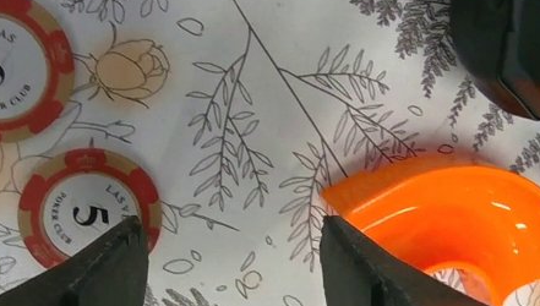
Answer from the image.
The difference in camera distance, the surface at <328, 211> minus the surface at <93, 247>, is 0.049m.
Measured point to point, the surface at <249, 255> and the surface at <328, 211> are 0.028m apart.
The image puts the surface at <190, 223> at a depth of 0.156m.
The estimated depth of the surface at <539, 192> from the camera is 0.158m.
